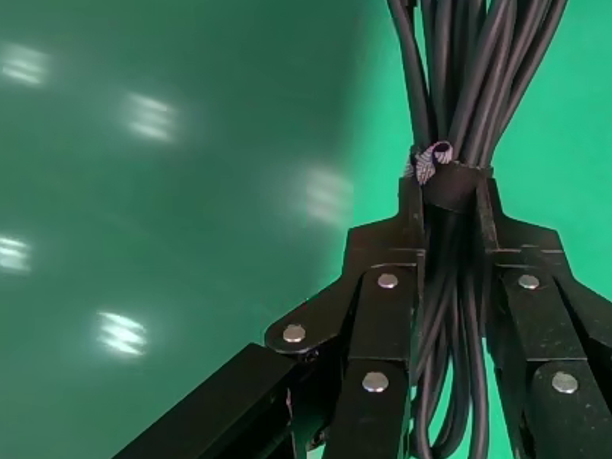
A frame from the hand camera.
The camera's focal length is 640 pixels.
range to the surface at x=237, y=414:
9.4 cm
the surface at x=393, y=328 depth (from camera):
10.7 cm
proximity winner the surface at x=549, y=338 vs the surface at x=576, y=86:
The surface at x=549, y=338
